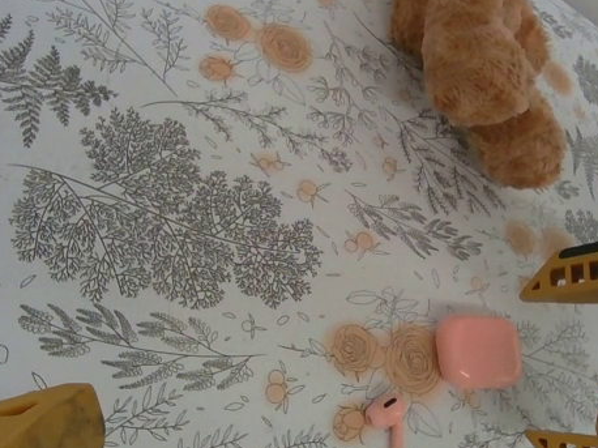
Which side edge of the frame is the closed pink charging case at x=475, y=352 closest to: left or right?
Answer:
right
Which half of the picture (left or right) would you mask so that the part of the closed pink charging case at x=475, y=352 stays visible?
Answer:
left
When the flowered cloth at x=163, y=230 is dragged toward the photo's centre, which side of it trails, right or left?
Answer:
left
